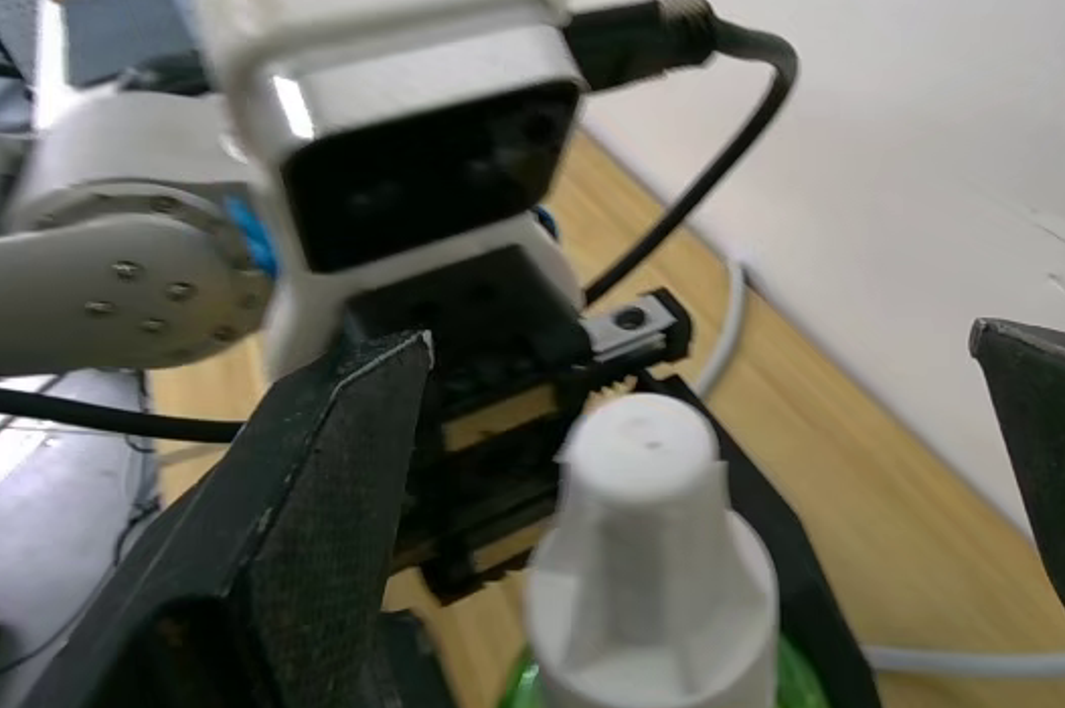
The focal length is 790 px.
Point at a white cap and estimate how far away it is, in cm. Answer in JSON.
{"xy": [650, 512], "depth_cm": 9.8}
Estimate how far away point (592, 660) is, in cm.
10.6
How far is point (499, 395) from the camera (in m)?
0.138
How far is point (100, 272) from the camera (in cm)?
18.4
